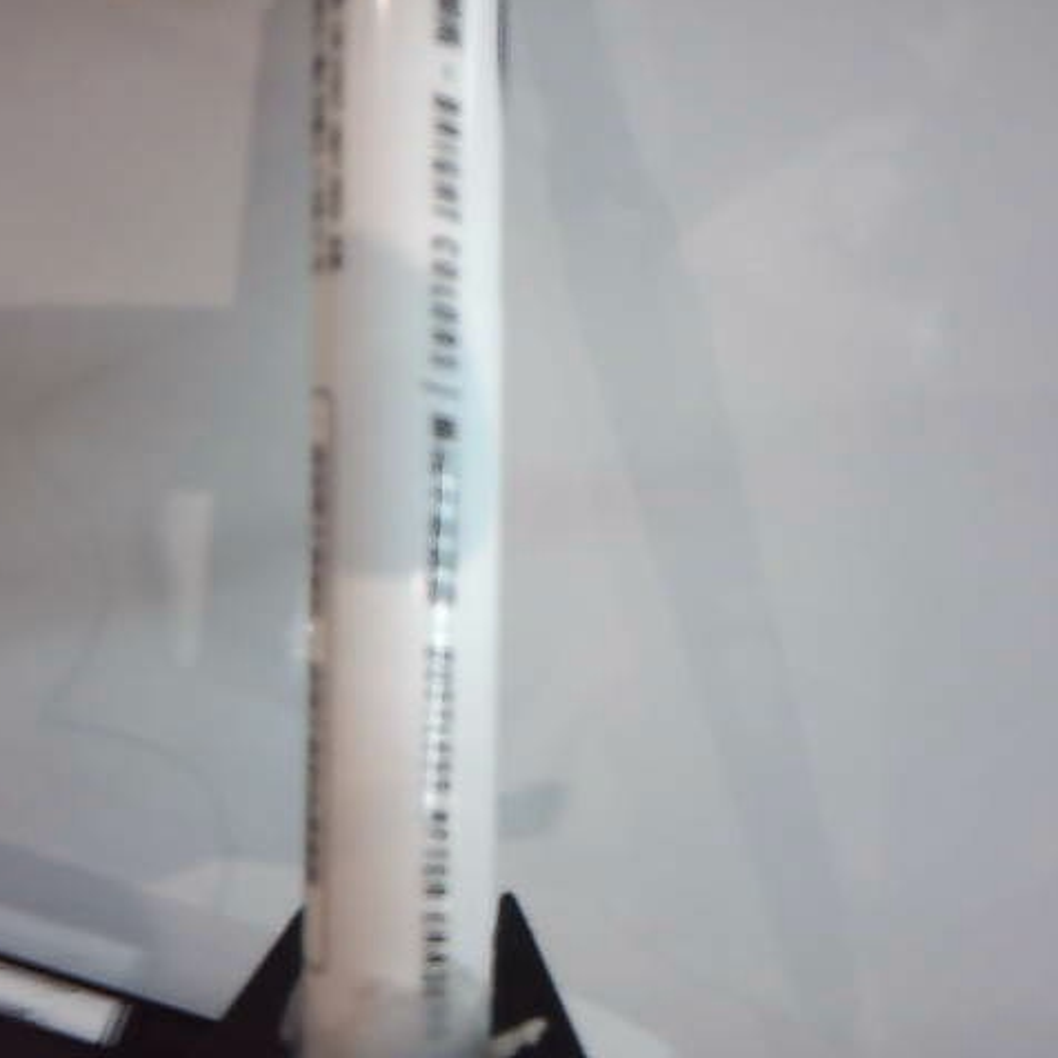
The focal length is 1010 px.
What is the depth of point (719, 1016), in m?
0.30
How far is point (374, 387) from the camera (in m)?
0.08
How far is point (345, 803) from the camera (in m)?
0.07
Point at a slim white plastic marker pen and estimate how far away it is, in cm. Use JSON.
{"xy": [405, 107], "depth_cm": 7.8}
